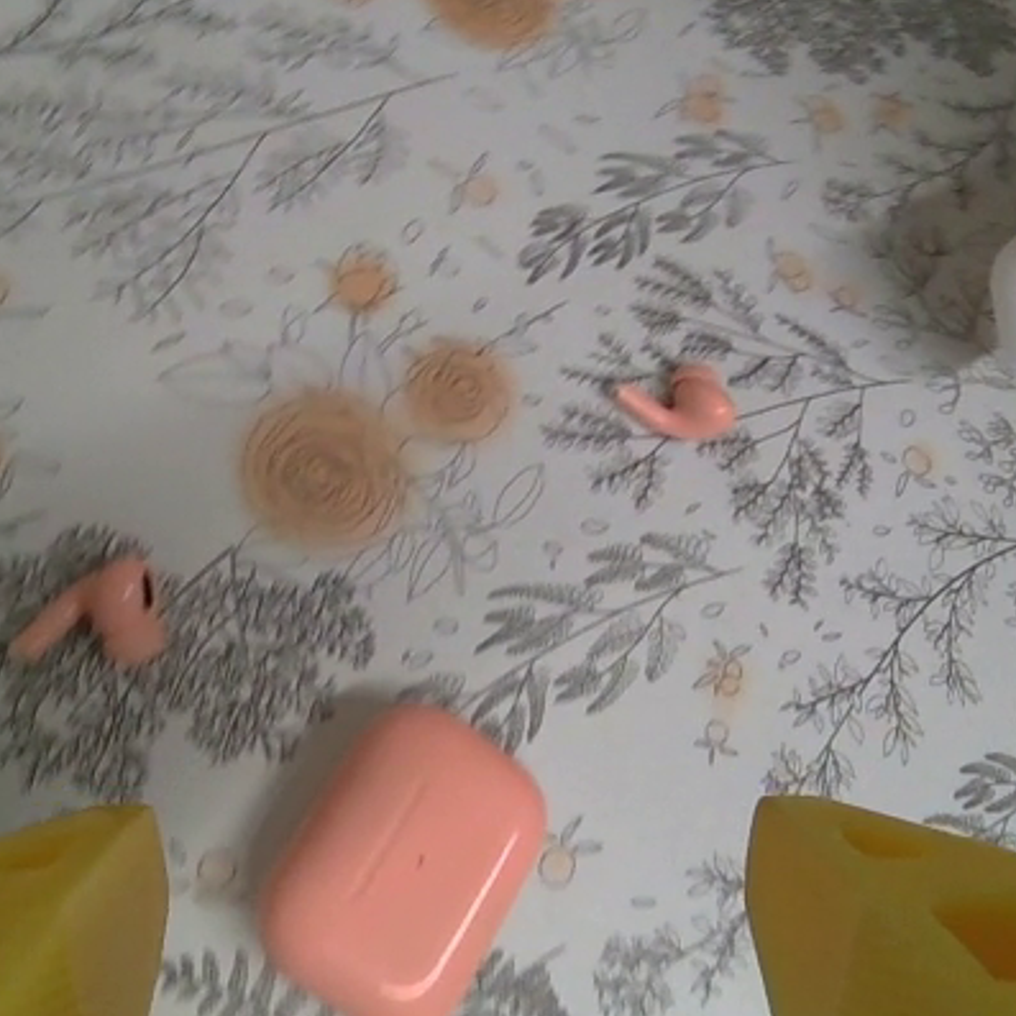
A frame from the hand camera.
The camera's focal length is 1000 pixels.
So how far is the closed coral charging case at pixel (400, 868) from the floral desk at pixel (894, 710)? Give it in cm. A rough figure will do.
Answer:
14 cm
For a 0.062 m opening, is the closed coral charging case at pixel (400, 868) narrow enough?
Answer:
Yep
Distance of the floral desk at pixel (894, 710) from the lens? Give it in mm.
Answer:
256 mm
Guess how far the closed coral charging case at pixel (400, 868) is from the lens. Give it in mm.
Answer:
191 mm
